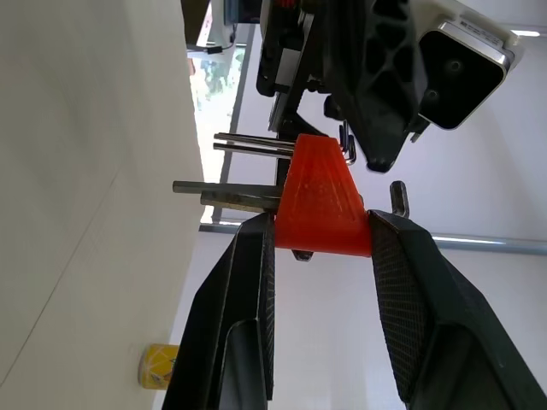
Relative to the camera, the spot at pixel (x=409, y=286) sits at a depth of 7 cm.
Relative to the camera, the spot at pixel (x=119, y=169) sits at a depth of 38 cm.
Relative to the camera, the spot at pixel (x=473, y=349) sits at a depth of 6 cm.
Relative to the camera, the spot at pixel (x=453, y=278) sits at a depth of 6 cm.
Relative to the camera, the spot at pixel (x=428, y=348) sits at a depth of 6 cm.
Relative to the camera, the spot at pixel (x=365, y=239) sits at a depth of 9 cm.
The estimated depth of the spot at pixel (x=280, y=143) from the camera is 14 cm.
